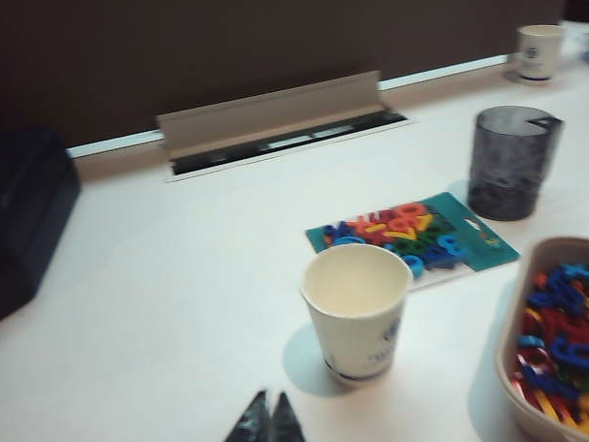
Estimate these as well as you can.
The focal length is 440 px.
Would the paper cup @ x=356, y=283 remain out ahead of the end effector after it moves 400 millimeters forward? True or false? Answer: False.
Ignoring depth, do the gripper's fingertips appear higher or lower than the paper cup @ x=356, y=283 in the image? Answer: The gripper's fingertips are lower in the image.
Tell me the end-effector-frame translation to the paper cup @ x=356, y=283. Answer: Move the gripper 39 millimeters right, 113 millimeters down and 206 millimeters forward.
